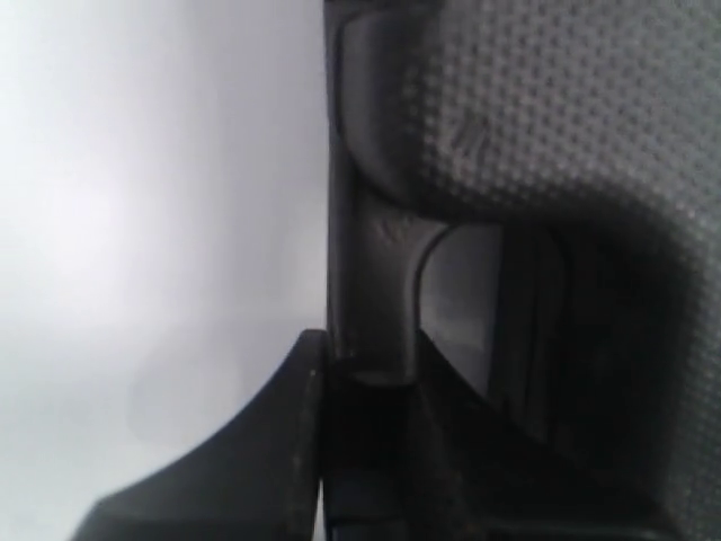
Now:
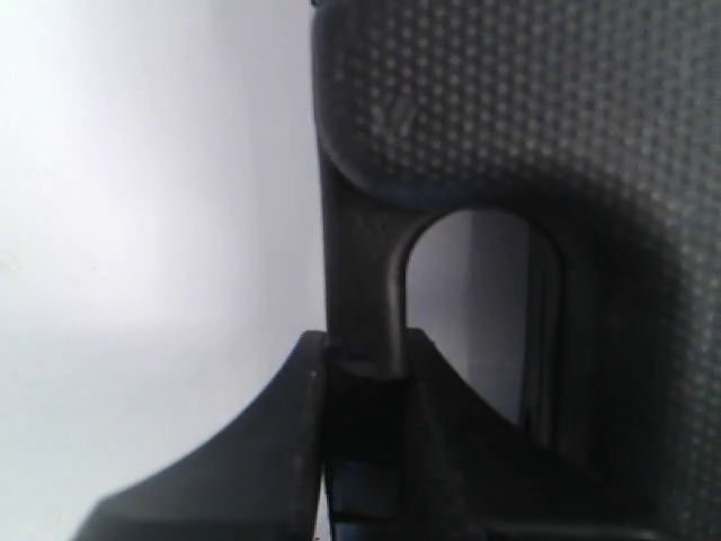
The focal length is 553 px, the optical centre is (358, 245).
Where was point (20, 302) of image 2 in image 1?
out of view
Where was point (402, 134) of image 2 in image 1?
moved
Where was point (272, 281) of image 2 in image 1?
out of view
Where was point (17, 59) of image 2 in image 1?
out of view
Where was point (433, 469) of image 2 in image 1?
on the gripper
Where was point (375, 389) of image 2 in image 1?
moved
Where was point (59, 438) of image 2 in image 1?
out of view
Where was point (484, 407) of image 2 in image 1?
on the gripper
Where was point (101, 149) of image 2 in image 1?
out of view
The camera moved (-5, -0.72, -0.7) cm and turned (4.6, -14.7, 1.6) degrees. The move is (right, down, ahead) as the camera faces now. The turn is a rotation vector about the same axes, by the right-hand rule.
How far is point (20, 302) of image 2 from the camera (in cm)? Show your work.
Match in image 1: out of view, so can't triangulate
Depth by eye ≈ 15.3 cm
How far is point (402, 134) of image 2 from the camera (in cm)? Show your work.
Match in image 1: it moved, so can't triangulate
Depth by eye ≈ 7.6 cm
